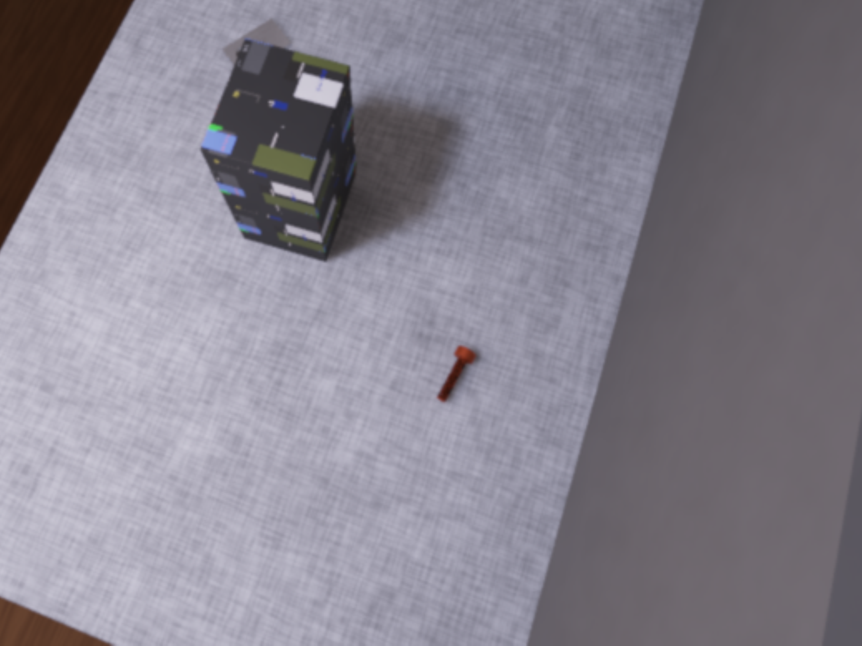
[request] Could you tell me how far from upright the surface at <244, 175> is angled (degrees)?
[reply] 0
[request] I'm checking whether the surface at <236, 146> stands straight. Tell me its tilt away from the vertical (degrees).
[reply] 90
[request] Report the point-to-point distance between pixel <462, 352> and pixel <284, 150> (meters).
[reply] 0.31
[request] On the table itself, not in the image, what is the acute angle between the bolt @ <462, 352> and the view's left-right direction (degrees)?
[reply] 62
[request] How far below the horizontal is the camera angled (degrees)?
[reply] 77
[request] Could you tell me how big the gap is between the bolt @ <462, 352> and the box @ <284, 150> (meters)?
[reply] 0.18
